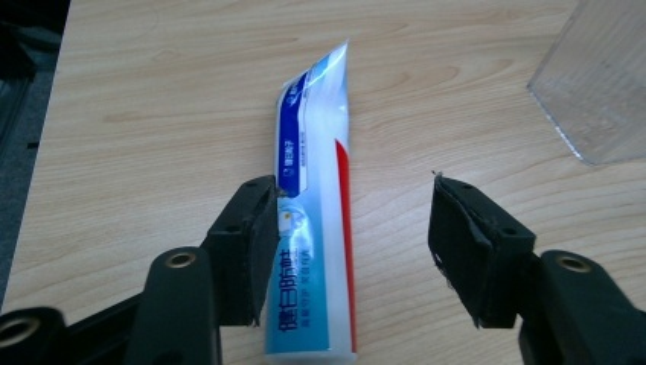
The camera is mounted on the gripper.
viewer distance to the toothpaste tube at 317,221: 14.7 centimeters
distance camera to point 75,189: 18.8 centimeters
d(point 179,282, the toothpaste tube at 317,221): 8.9 centimeters
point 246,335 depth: 15.5 centimeters
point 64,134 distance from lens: 20.8 centimeters
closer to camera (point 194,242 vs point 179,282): point 179,282
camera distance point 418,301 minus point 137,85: -6.8 centimeters
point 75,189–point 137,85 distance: 8.6 centimeters
